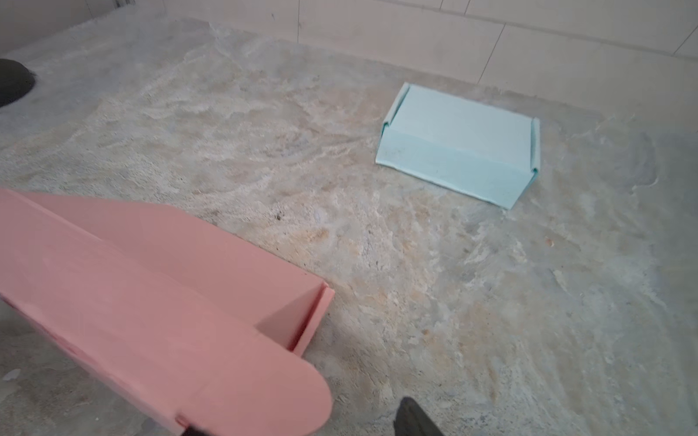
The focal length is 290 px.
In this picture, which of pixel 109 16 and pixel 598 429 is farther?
pixel 109 16

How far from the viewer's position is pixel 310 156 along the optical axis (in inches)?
13.75

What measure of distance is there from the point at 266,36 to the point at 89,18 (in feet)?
1.243

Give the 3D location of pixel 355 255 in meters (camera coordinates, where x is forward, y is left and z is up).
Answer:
(0.266, -0.004, -0.033)

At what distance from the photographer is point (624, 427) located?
0.699 ft

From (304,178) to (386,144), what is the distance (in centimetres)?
9.9

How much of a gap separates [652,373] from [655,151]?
340 mm

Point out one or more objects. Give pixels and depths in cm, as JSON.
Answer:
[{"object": "folded light-blue box", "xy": [460, 147], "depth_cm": 32.6}]

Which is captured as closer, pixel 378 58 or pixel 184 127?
pixel 184 127

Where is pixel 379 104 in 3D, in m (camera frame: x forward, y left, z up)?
(0.450, -0.038, 0.150)

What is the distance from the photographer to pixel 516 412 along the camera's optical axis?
205 millimetres

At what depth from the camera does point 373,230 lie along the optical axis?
0.290 meters

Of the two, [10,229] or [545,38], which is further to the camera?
[545,38]

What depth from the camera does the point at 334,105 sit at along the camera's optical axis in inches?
16.99

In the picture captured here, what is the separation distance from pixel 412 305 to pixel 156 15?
2.330 ft

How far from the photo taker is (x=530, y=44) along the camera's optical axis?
20.41 inches

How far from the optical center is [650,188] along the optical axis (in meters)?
0.406

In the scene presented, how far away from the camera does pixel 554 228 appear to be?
333 millimetres
